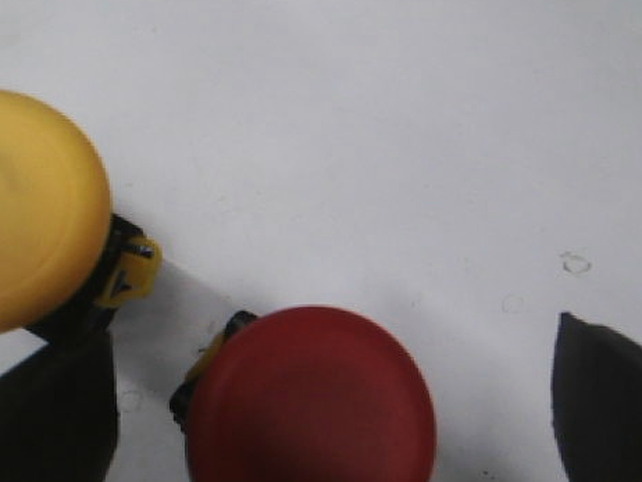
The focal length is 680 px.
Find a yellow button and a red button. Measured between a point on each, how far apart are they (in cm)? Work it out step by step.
Yellow button: pixel (0, 210), depth ≈ 10.2 cm
Red button: pixel (311, 413), depth ≈ 10.4 cm
Difference across the image ≈ 5.5 cm
Depth difference = 10.4 - 10.2 = 0.2 cm
Distance = √(difference across the image² + depth difference²) = √(5.5² + 0.2²) = 5.5 cm
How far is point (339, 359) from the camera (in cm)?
10.6
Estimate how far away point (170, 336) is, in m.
0.175
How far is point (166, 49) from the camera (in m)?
0.192
